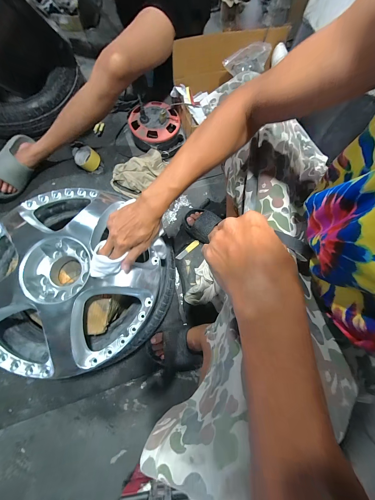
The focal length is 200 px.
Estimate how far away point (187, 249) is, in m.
0.753
